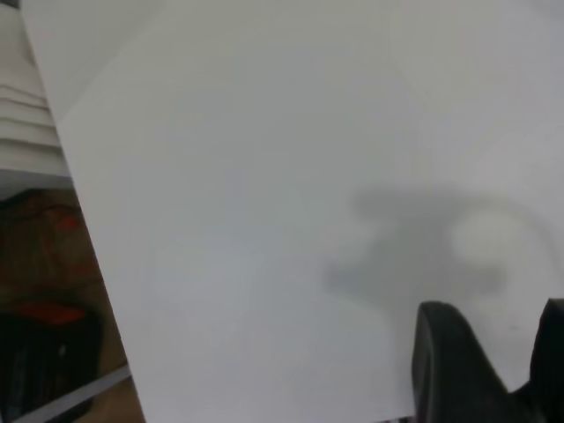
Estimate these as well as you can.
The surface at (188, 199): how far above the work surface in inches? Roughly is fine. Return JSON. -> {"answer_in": 0}
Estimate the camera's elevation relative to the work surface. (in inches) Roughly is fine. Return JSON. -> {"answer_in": 22}
